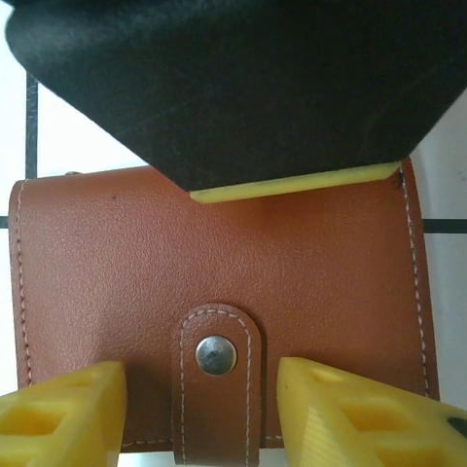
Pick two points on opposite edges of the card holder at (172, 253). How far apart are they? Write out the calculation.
True span ≈ 10.4 cm
Edges: (15, 327), (429, 302)
Span in the image = √((429 − 15)² + (327 − 302)²) = 415 px
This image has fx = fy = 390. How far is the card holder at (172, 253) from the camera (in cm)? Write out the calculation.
Depth = focal length × true span ÷ span in the image = 390 × 10.4 ÷ 415 = 9.8 cm
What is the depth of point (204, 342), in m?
0.091
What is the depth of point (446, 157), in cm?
10.5
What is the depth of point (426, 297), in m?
0.089
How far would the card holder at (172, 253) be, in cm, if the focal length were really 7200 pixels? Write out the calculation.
Depth = focal length × true span ÷ span in the image = 7200 × 10.4 ÷ 415 = 180.4 cm
